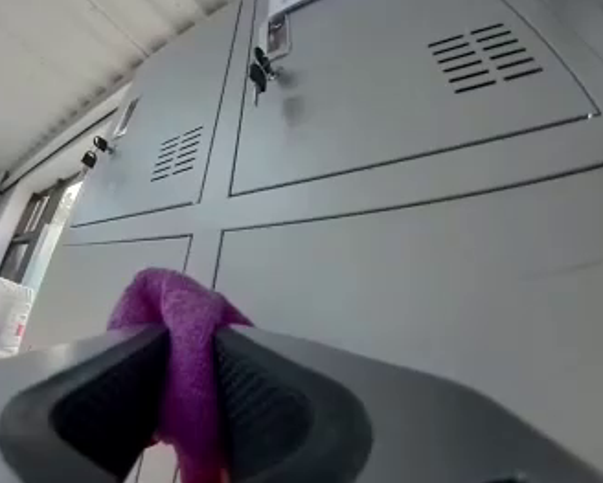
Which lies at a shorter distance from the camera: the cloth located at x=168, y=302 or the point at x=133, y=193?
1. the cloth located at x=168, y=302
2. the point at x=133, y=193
1. the cloth located at x=168, y=302
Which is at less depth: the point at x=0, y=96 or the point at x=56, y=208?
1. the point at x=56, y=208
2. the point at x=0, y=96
2. the point at x=0, y=96
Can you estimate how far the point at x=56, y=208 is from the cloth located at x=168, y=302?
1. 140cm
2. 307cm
2. 307cm
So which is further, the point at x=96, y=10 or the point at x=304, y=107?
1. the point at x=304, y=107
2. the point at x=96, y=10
2. the point at x=96, y=10
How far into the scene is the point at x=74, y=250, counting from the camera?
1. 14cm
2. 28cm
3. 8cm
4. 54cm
2. 28cm
